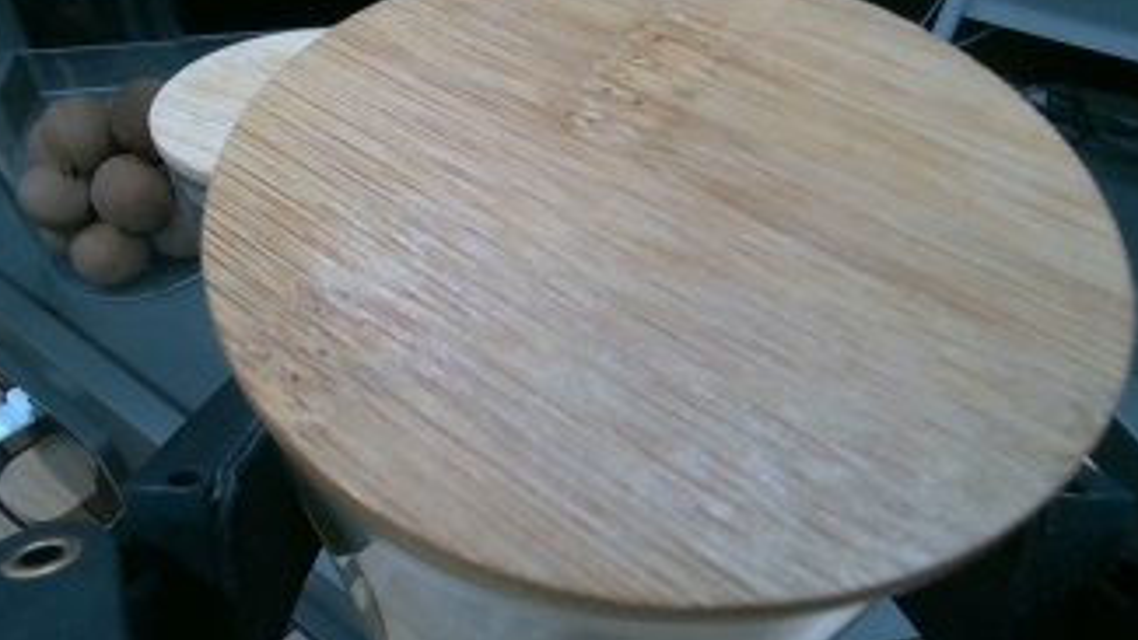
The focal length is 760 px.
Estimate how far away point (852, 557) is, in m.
0.047
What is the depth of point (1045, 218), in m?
0.063
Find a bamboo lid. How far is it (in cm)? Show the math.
Location: (663, 260)
Opposite edges: (208, 285), (1129, 285)
Size in the image = 1129 − 208 = 921 px
True size ≈ 7.2 cm
Distance from the camera = focal length × true size / size in the image = 760 × 7.2 / 921 = 5.9 cm
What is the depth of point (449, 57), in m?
0.076
